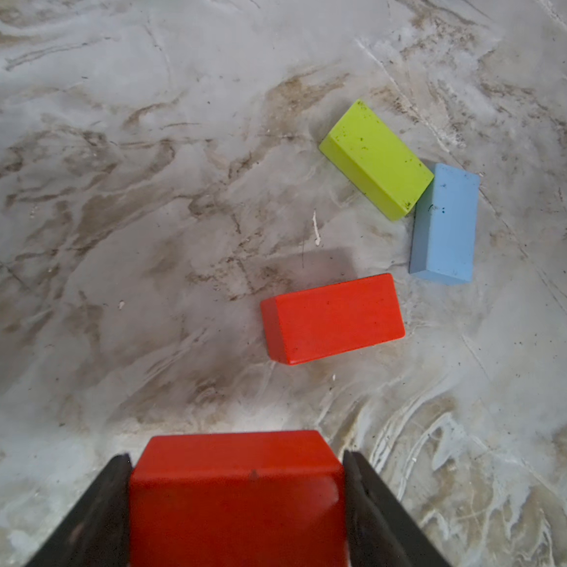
**Question:** After rotating the frame by 180°, which direction from the red block at (239, 500), left or right, would you look to find the green cube at (363, 147)?
**Answer:** Left

**Question:** To bring the camera into contact with one of the green cube at (363, 147) or the red block at (239, 500), which needs less travel?
**Answer:** The red block

**Question:** Cutting the photo along a vertical line between the green cube at (363, 147) and the red block at (239, 500), which half, right or left, would the green cube at (363, 147) end up in?
**Answer:** Right

